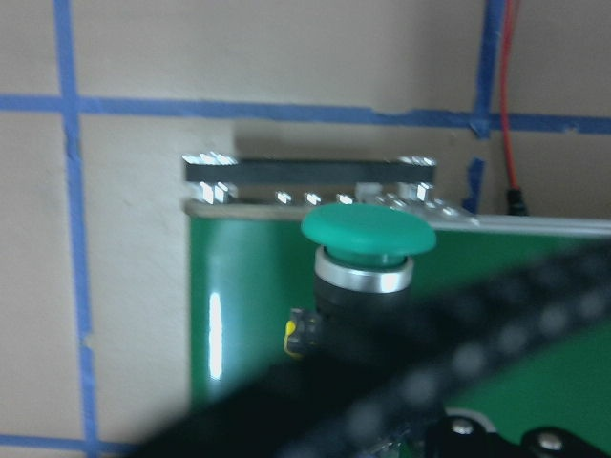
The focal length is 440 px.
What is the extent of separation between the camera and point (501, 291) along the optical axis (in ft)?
0.41

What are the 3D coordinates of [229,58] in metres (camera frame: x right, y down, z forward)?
(-0.044, -0.097, 0.250)

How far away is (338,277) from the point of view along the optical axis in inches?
5.35

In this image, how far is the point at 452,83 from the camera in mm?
252

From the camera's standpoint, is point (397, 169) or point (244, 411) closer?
point (244, 411)

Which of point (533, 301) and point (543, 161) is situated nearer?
point (533, 301)

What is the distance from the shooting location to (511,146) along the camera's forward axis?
0.851ft

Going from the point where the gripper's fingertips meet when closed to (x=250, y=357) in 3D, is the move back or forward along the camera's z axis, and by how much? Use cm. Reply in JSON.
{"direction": "forward", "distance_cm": 5.3}

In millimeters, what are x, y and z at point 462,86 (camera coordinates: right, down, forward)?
(88, -82, 252)

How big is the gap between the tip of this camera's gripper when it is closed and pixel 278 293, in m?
0.06

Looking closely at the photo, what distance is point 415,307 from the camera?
128 millimetres

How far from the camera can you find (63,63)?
0.25 meters

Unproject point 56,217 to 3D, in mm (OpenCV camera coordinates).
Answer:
(-156, -9, 275)

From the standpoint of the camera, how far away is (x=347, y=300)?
13.4 cm

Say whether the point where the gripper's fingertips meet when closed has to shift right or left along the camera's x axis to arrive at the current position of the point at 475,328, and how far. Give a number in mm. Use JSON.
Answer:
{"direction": "right", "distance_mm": 33}

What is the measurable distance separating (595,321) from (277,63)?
0.20 metres

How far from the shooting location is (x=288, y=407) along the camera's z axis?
11.7 centimetres

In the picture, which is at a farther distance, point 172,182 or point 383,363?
point 172,182

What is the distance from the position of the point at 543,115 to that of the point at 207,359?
229 mm

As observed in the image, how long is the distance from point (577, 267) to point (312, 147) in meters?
0.16

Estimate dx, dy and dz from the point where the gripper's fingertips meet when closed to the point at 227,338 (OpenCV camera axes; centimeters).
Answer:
(-5.1, -0.6, 5.1)

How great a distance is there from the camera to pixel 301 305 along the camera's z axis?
0.677 feet

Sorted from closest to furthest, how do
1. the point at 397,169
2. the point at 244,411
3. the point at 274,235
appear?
1. the point at 244,411
2. the point at 274,235
3. the point at 397,169

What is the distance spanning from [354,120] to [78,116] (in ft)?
0.53

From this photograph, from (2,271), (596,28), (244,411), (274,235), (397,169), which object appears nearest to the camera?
(244,411)

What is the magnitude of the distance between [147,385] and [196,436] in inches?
8.61

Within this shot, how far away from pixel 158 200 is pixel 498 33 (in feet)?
0.72
